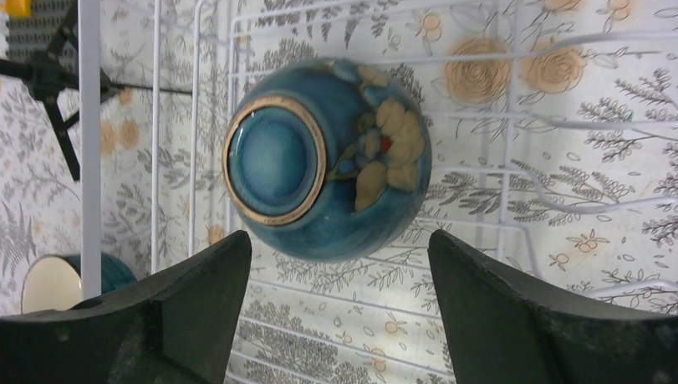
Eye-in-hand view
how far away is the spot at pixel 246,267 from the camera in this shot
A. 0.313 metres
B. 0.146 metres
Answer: B
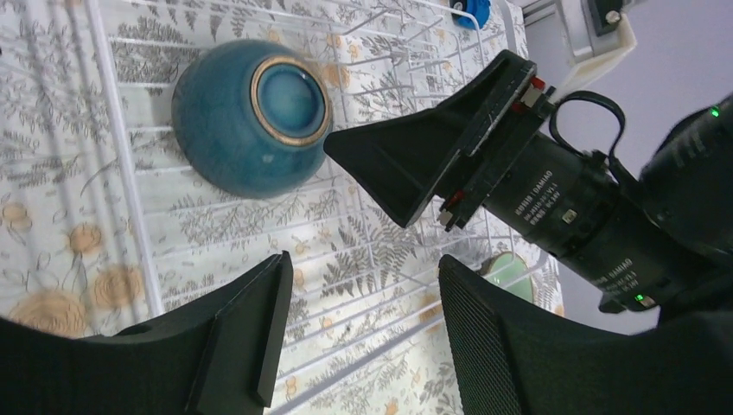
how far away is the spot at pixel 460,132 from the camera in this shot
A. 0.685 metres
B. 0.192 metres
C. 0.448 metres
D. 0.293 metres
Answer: B
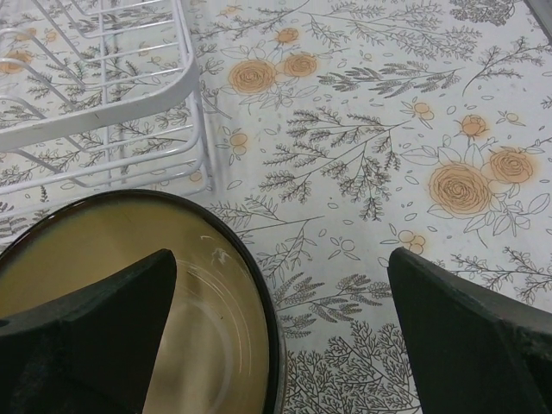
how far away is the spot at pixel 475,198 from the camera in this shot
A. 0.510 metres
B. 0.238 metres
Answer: B
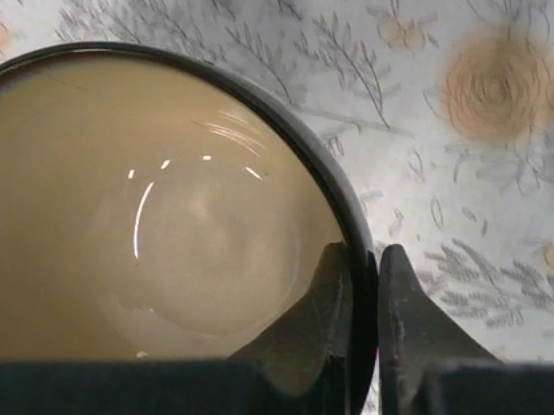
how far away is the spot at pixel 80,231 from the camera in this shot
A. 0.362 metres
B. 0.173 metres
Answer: B
